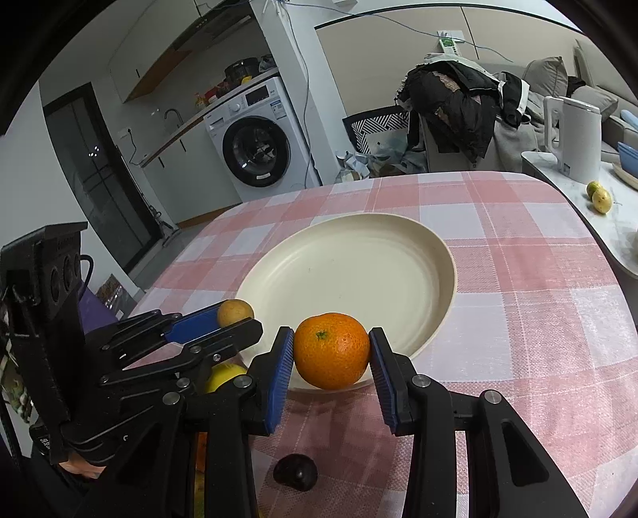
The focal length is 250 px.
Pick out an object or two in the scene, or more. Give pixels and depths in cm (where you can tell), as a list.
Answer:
- plate (398, 255): 23.3 cm
- white kettle (574, 135)

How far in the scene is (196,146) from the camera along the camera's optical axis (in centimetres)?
166.7

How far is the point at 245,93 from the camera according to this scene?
1134 mm

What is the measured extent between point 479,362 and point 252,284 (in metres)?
0.22

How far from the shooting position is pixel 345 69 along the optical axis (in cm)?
155.4

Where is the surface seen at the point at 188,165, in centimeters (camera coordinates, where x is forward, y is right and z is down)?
(184.6, -132.9, -102.9)

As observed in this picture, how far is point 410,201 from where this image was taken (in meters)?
0.32

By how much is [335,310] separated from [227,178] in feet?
6.66

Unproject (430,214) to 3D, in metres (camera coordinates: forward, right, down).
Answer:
(0.282, 0.126, -0.077)

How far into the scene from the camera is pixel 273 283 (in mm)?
261

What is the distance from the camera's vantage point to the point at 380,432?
130mm

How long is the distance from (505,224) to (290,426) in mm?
294

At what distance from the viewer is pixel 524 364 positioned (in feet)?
0.40

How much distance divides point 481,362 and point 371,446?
0.304ft

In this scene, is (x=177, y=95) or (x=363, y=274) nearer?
(x=363, y=274)

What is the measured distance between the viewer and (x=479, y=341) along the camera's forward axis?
0.492ft

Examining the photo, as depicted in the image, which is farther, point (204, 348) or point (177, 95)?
point (177, 95)

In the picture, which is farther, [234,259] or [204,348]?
[234,259]
